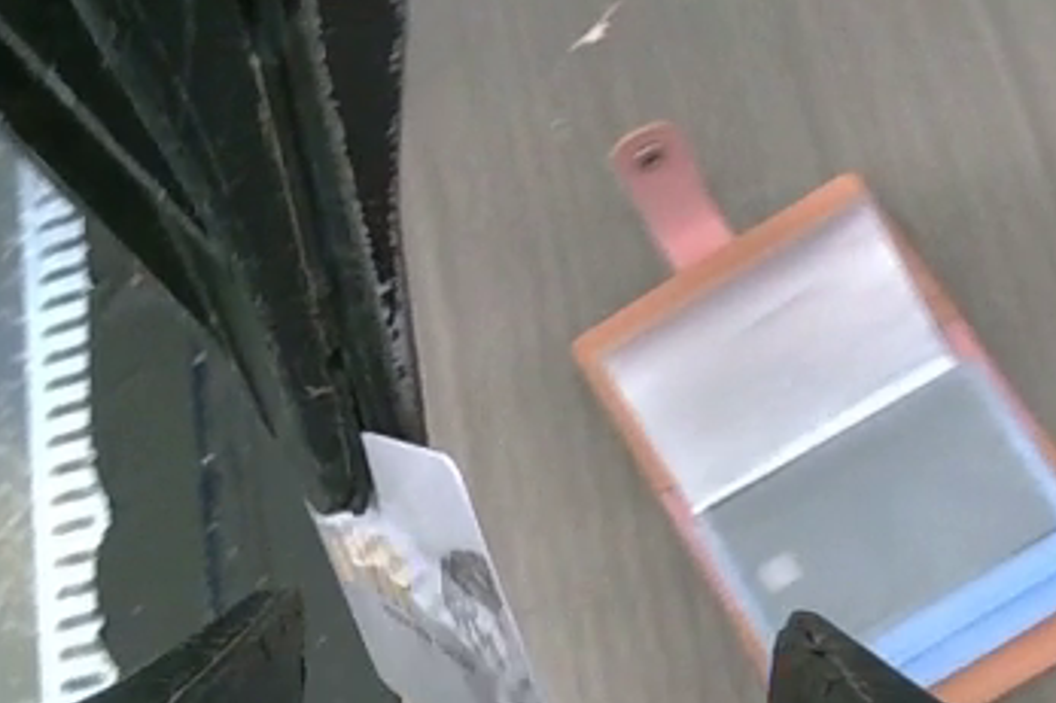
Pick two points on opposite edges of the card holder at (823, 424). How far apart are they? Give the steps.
Real span ≈ 20.4 cm
Edge pixels: (616, 161), (1009, 689)
Span in the image = sqrt((1009 - 616)^2 + (689 - 161)^2) = 658 px
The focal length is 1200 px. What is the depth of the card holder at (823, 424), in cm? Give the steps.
Distance = focal length * real span / span in the image = 1200 * 20.4 / 658 = 37.2 cm
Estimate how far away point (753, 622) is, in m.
0.34
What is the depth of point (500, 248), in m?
0.40
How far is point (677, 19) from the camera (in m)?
0.41
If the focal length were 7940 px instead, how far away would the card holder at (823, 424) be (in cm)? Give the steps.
Distance = focal length * real span / span in the image = 7940 * 20.4 / 658 = 246.2 cm
